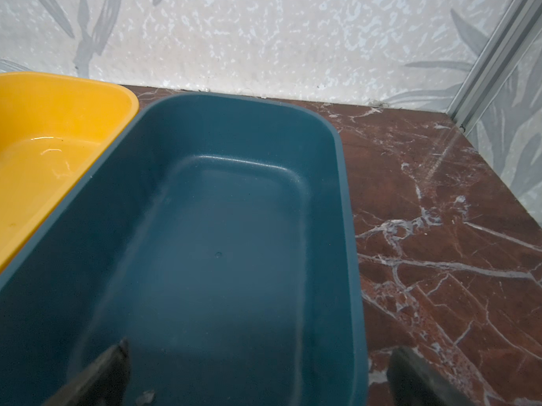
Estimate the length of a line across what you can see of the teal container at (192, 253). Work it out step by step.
Actual size ≈ 16.5 cm
Opposite edges: (8, 267), (357, 267)
Size in pixels = 357 − 8 = 349 px
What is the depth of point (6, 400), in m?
0.105
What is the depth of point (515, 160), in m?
0.355
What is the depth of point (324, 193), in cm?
21.0
